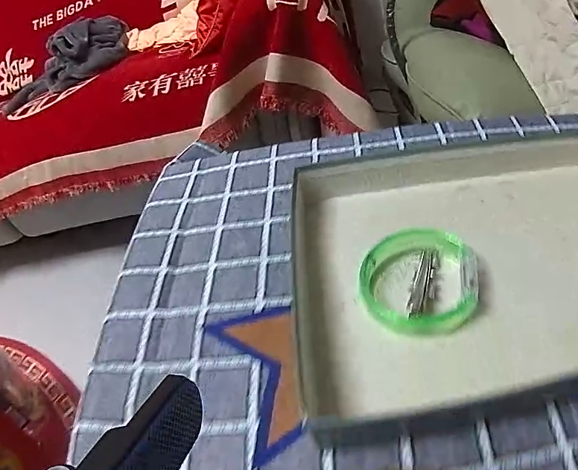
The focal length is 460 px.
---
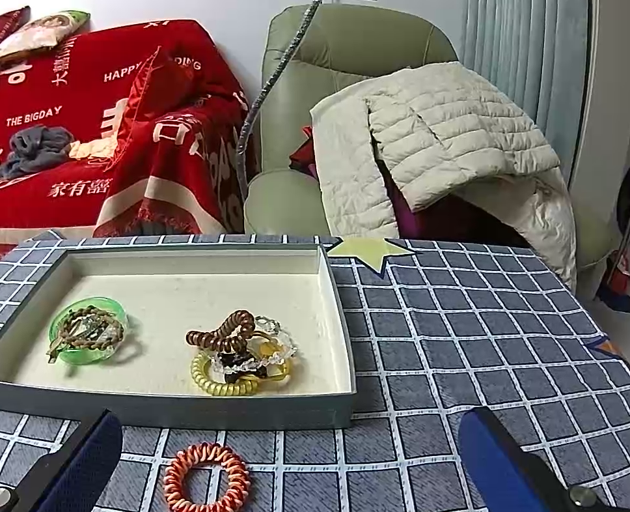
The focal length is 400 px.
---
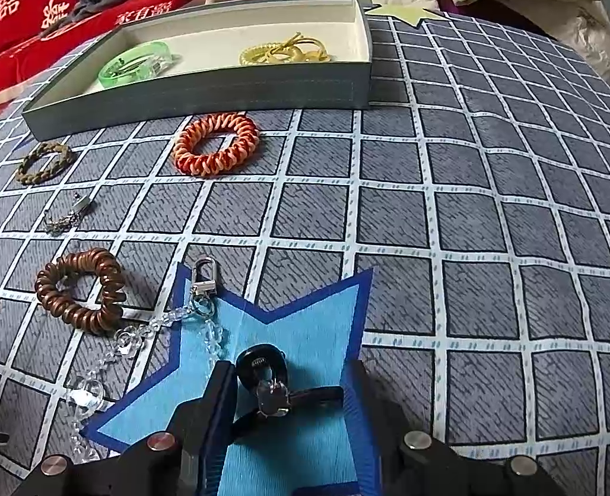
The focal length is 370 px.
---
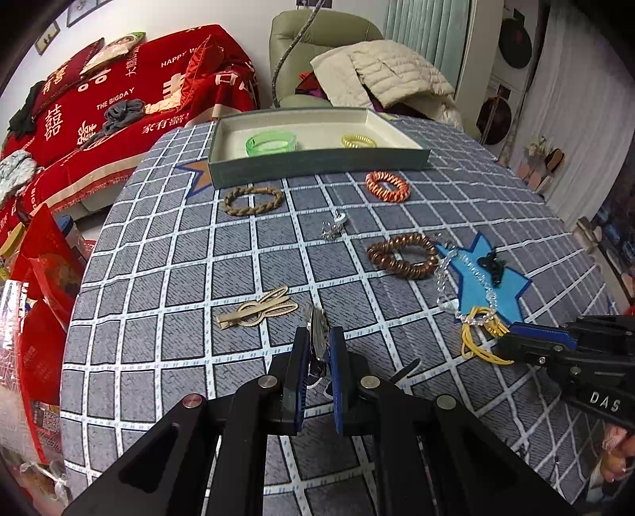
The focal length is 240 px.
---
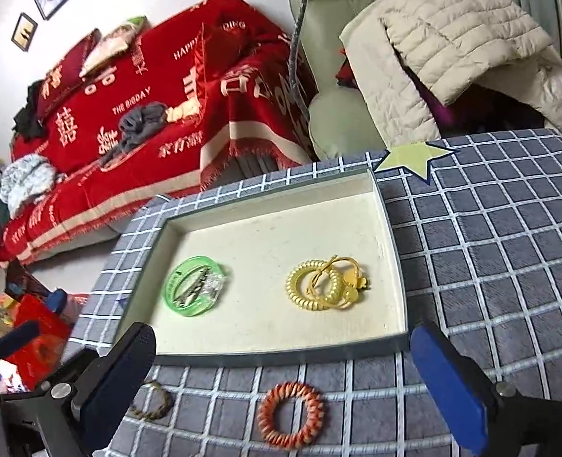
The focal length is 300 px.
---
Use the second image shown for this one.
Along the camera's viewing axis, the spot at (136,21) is 1.48 m out.
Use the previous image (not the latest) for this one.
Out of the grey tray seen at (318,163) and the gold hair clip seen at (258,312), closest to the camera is the gold hair clip.
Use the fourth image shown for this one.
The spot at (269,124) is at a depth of 0.38 m.
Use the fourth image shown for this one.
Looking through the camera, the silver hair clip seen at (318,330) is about 0.15 m away.
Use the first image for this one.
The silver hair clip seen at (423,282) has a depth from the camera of 0.26 m.
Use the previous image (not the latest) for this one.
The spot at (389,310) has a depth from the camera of 0.17 m.
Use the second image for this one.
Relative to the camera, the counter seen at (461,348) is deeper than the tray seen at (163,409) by 0.11 m.
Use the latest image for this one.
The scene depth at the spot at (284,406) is 0.21 m.
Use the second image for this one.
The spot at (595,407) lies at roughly 0.27 m from the camera.
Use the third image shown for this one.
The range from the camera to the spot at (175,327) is 0.14 m.
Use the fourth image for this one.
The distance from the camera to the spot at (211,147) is 0.25 m.
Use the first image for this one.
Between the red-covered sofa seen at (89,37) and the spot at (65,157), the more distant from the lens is the red-covered sofa seen at (89,37).
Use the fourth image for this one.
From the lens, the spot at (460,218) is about 0.25 m away.
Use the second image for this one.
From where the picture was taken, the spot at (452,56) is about 1.32 m away.
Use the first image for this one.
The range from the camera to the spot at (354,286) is 0.29 m.
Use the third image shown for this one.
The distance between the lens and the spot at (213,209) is 0.18 m.
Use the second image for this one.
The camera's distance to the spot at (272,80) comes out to 0.81 m.
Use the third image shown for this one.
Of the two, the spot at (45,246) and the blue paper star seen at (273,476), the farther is the spot at (45,246).
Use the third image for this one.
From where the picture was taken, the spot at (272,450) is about 0.11 m away.
